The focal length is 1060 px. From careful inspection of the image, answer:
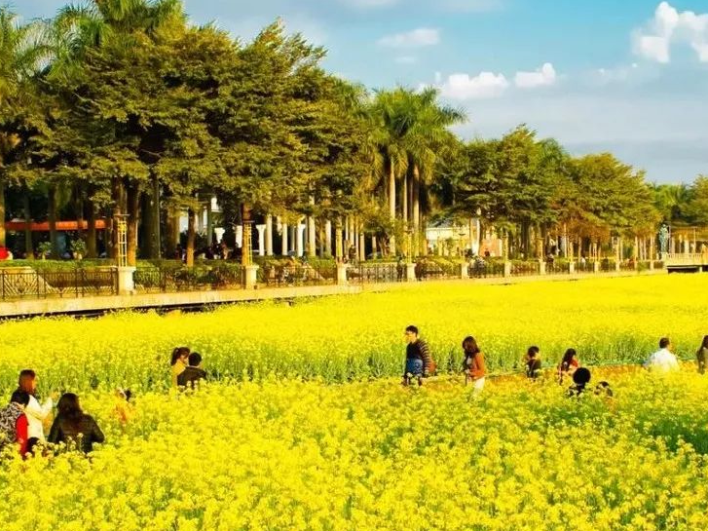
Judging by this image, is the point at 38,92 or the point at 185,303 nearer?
the point at 185,303

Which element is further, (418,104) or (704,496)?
(418,104)

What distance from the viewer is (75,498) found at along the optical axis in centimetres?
1159

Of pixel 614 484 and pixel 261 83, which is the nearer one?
pixel 614 484

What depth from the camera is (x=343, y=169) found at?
56.8 metres

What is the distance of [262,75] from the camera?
46.5m

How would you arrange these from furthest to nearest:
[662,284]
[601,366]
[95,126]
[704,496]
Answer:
[662,284], [95,126], [601,366], [704,496]

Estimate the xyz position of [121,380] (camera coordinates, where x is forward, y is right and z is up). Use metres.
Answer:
(21.20, -4.63, -2.29)

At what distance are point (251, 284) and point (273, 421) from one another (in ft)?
93.4

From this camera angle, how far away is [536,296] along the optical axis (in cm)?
4823

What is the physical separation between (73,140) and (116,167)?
8.01 feet

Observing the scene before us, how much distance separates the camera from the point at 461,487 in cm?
1136

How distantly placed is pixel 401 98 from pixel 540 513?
62817 millimetres

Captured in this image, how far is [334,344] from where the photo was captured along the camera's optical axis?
24.3 m

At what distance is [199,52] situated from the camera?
44.6 meters

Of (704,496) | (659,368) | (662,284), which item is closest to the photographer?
(704,496)

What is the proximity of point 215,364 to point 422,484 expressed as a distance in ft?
39.6

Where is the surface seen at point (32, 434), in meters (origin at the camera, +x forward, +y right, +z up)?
(13.90, -4.18, -2.20)

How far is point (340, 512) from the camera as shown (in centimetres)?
1073

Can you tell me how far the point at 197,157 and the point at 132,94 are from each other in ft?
11.7

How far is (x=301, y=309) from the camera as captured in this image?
122 ft

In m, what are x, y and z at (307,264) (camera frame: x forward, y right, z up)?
(52.66, -2.32, 0.05)

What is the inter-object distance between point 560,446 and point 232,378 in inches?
382
